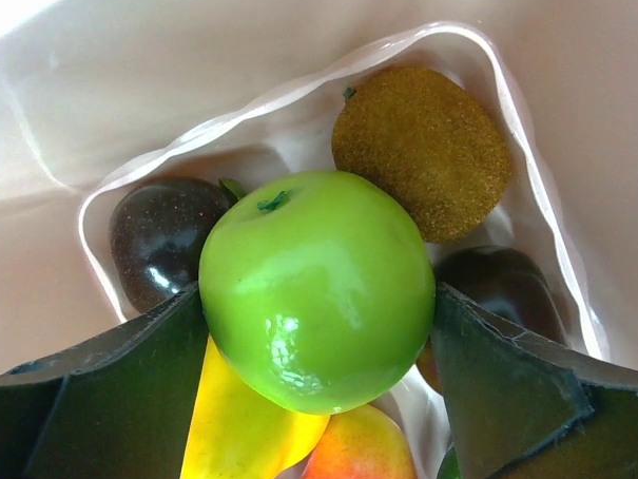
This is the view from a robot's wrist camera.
Could you figure out which of the spot at (379,59) and the spot at (358,349) is farther away? -> The spot at (379,59).
At what distance from the camera does the spot at (456,74) appear? -> Approximately 0.143 m.
Estimate how far from the lens the spot at (380,51) is. -> Approximately 0.141 m.
For this image, determine the depth of the spot at (101,198). -> Approximately 0.174 m.
